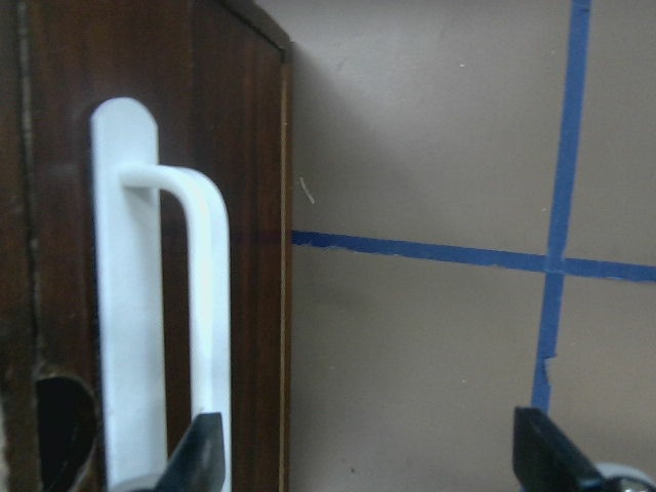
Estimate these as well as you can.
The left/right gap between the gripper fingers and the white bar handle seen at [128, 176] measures 3.1 inches to the left.
